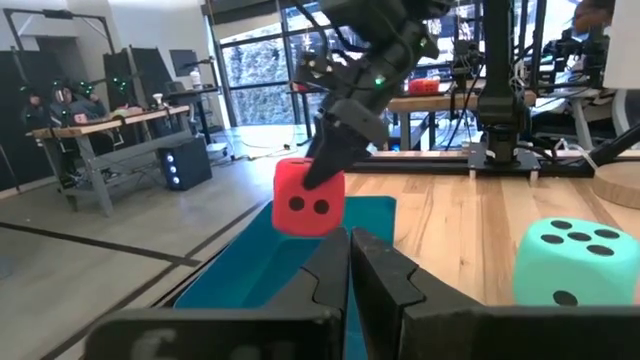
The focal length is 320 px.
From the camera, how far is the tray at (x=250, y=275), in metres? Answer in JSON.
Answer: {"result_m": 0.41}
From the camera, how far is point (x=455, y=293), in metres? Answer in JSON.
Answer: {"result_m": 0.06}
From the camera, how far is point (x=92, y=229), in metres? Answer in JSON.
Answer: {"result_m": 2.82}
From the camera, how far is point (x=68, y=110), in metres? Answer in JSON.
Answer: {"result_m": 2.87}
From the camera, how far is point (x=35, y=309), in metres? Answer in JSON.
Answer: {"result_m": 1.83}
